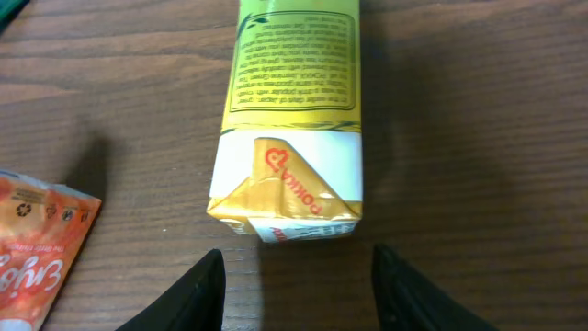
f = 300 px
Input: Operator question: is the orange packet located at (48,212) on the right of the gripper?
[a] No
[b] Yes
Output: [a] No
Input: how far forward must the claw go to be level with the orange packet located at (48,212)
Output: 0.023m.
